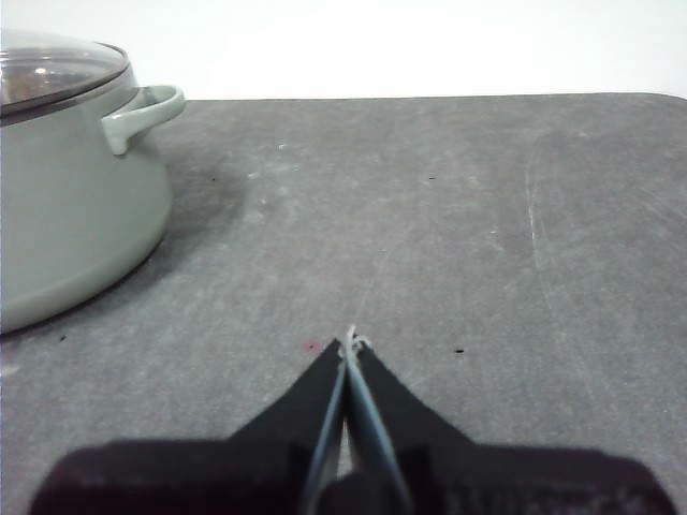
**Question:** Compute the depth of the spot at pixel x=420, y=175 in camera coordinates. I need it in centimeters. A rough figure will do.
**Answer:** Approximately 49 centimeters.

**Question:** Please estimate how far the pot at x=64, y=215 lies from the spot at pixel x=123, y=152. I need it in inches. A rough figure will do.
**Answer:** Approximately 2 inches.

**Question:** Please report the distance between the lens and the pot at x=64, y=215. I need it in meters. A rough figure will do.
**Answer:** Approximately 0.28 meters.

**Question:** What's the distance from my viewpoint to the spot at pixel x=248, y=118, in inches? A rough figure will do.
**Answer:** Approximately 26 inches.

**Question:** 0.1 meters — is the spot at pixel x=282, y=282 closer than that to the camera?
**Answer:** No.

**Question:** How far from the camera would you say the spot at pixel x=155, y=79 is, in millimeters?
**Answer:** Approximately 713 millimeters.

